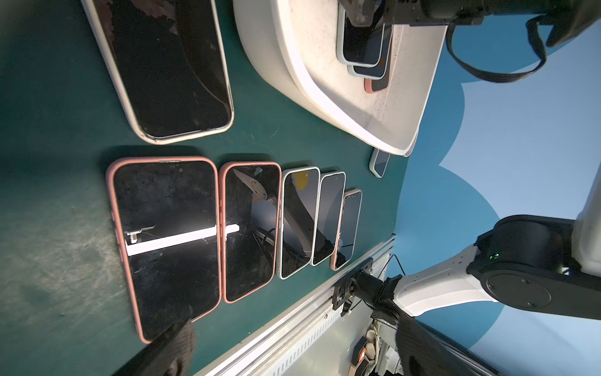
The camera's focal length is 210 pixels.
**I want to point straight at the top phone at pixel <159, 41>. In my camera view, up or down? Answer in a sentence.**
Seen from the hand camera, aiming at the top phone at pixel <159, 41> calls for a shift up.

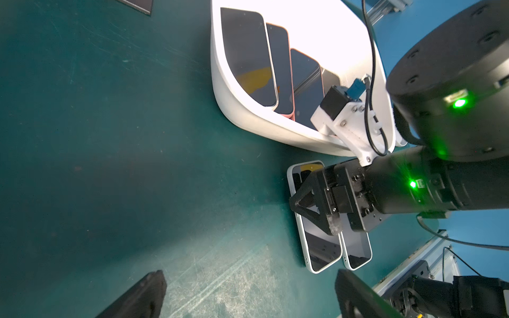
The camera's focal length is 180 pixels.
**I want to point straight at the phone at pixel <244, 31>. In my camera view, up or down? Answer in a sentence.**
Seen from the hand camera, aiming at the phone at pixel <244, 31> calls for a shift up.

